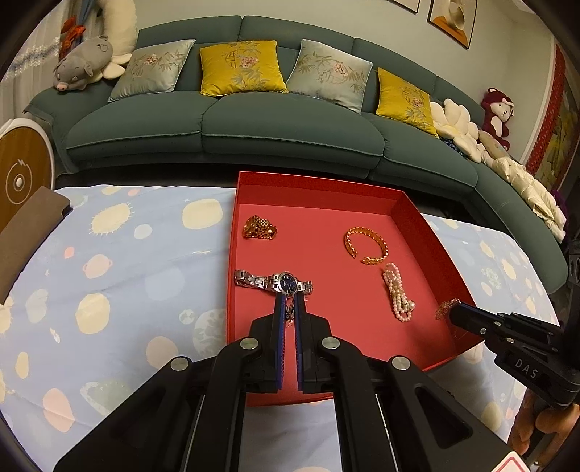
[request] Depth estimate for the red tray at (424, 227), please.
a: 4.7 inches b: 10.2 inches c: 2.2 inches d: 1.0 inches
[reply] b
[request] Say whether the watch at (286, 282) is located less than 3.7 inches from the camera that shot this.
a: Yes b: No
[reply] b
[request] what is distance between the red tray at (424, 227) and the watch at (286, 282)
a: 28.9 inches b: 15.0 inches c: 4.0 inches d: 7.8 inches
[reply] d
